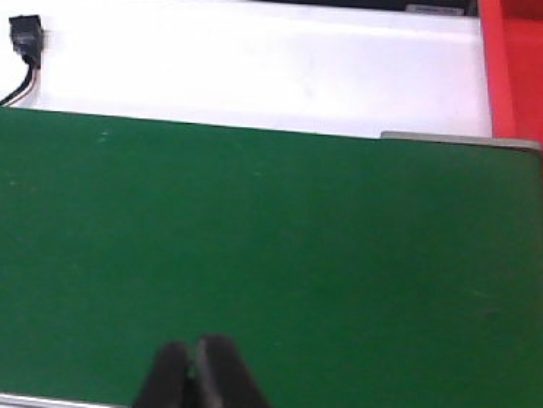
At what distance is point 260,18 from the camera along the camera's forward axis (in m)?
0.503

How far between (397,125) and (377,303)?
0.173 metres

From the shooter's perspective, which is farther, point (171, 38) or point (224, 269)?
point (171, 38)

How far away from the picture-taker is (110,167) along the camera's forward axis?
34.1 centimetres

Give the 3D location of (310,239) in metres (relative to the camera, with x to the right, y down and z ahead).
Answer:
(0.017, 0.016, 0.325)

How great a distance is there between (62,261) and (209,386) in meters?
0.234

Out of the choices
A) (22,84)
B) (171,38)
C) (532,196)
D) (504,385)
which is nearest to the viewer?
(504,385)

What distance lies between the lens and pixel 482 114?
46.0cm

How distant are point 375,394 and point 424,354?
0.027 metres

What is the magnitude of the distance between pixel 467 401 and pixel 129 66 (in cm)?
30.0

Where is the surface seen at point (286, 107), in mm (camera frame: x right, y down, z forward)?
(9, -61, 458)

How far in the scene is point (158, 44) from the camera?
485 mm

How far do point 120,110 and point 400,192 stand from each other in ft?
0.647

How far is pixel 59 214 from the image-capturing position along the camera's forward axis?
325 mm

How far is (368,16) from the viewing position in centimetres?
50.8

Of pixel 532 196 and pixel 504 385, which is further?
pixel 532 196

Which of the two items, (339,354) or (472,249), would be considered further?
(472,249)

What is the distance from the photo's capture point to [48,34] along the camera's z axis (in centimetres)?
48.6

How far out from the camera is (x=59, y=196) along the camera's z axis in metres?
0.330

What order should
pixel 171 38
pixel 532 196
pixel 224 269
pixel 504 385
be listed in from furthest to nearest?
pixel 171 38 > pixel 532 196 > pixel 224 269 > pixel 504 385

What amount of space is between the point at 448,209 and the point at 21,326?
19.6 cm

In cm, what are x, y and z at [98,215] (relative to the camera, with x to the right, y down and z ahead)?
(-8.0, 0.5, 32.6)

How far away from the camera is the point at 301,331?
301 millimetres
